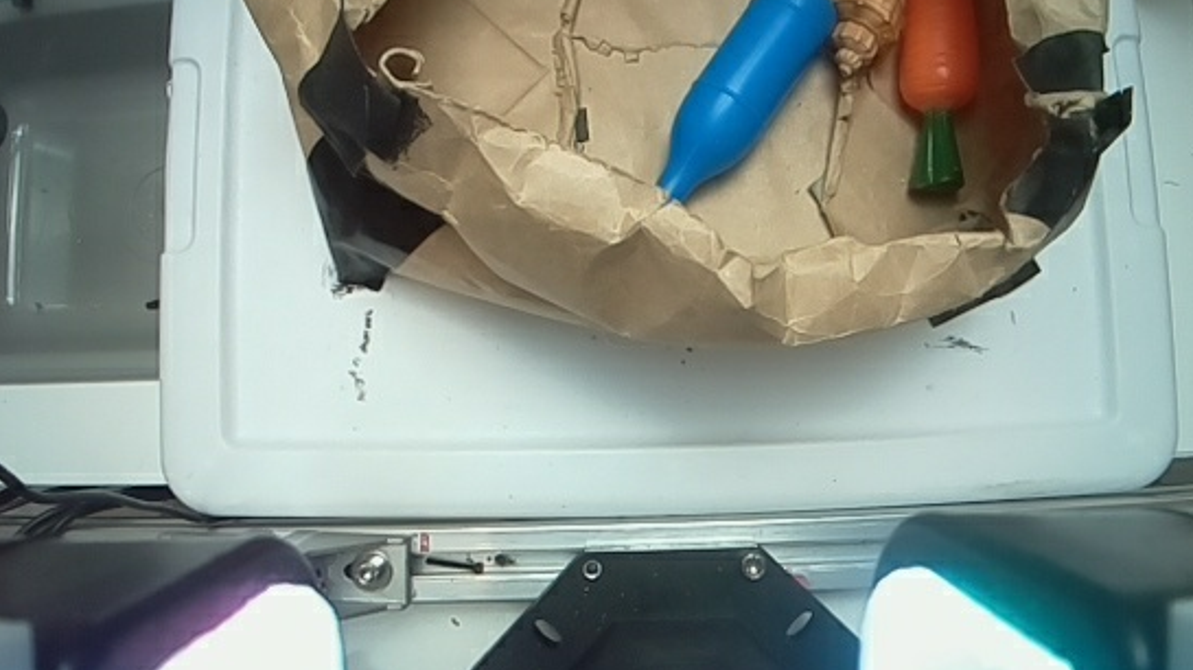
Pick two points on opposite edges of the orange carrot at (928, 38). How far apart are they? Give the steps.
True size ≈ 2.8 cm
Opposite edges: (900, 38), (977, 38)
Size in the image = 977 - 900 = 77 px
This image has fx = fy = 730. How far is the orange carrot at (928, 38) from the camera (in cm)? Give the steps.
Depth = focal length · true size / size in the image = 730 · 2.8 / 77 = 26.5 cm
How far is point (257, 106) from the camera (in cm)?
29.0
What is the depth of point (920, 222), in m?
0.283
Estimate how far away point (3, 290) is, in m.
0.291
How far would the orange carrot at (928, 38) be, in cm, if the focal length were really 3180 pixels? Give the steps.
Depth = focal length · true size / size in the image = 3180 · 2.8 / 77 = 115.6 cm
